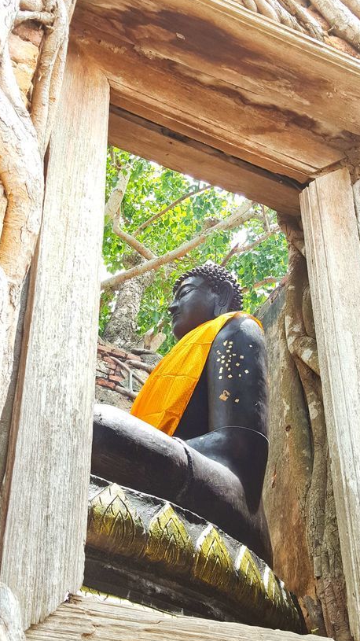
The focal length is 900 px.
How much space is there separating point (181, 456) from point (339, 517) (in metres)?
0.53

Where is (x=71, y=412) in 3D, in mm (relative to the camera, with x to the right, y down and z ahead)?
(-262, 223, 2200)

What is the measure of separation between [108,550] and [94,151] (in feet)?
3.93

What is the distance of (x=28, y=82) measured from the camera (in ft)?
6.95

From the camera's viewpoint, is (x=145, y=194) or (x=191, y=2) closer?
(x=191, y=2)

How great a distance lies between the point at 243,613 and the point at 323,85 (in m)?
1.76

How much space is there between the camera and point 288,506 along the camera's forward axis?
382 centimetres

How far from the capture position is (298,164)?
326 centimetres

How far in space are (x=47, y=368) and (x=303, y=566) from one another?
167 cm

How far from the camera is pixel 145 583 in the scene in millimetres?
2339

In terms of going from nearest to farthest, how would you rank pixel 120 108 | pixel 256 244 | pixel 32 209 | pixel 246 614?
pixel 32 209, pixel 246 614, pixel 120 108, pixel 256 244

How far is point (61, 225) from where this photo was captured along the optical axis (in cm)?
253

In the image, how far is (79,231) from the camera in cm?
254

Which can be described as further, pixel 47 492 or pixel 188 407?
pixel 188 407

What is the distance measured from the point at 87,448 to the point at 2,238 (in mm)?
630

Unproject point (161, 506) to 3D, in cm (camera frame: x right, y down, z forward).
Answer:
(-5, 50, 245)

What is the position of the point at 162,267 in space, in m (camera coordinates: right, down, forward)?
(-0.16, -0.48, 8.21)

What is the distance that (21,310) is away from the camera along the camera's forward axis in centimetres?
235

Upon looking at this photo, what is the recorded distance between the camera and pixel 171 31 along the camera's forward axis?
298 cm

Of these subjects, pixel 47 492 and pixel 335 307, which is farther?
pixel 335 307

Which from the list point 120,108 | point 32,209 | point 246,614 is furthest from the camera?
point 120,108

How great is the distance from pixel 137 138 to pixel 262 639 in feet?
6.07

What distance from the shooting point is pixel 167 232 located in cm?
852
